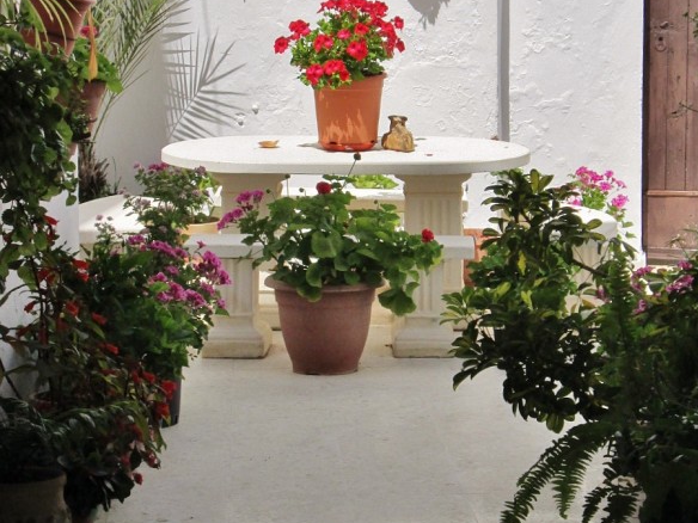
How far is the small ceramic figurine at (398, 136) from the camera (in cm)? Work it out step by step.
Opposite edges: (399, 115), (399, 152)
Physical size ≈ 19.5 cm
Apparent size = 152 − 115 = 37 px
Focal length ≈ 1500 px
Depth = focal length × physical size ÷ apparent size = 1500 × 19.5 ÷ 37 = 790.5 cm
